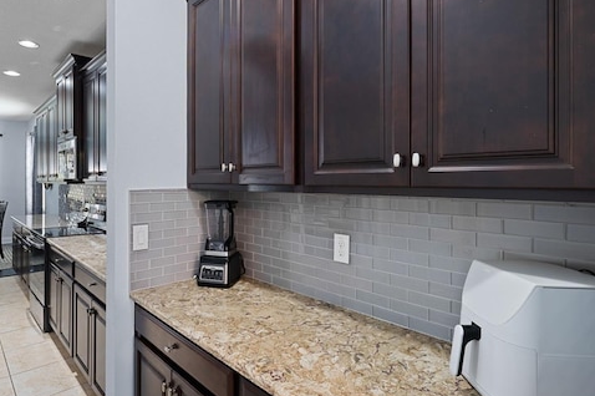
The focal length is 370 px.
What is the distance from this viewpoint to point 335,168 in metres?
1.25

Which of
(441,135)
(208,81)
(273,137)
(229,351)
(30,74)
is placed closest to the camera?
(441,135)

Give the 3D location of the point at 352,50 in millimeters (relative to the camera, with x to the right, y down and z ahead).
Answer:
(171, -469, 1170)

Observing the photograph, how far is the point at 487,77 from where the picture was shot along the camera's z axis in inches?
35.6

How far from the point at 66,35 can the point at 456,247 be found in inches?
138

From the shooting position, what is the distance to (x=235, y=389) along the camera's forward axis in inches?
47.0

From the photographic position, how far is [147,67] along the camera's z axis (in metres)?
1.75

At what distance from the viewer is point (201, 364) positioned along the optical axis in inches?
51.7

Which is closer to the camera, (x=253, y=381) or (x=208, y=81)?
(x=253, y=381)

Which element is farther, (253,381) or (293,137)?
(293,137)

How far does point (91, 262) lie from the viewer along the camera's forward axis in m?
2.19

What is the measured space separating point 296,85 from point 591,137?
0.86 m

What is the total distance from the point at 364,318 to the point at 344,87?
0.90 m

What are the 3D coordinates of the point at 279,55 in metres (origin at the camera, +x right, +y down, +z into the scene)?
(-0.07, -0.55, 1.39)

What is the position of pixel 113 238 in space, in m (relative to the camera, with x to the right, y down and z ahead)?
(-0.89, 0.20, 1.71)

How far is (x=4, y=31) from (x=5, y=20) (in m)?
0.28

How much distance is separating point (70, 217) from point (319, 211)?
13.8 feet

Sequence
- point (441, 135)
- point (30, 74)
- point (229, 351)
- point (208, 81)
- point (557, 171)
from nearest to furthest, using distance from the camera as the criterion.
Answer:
point (557, 171) < point (441, 135) < point (229, 351) < point (208, 81) < point (30, 74)

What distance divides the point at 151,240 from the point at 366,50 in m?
1.34

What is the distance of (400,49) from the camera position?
105 centimetres

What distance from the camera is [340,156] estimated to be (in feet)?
4.03

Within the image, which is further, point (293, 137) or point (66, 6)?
point (66, 6)

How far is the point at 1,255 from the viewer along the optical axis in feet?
20.2
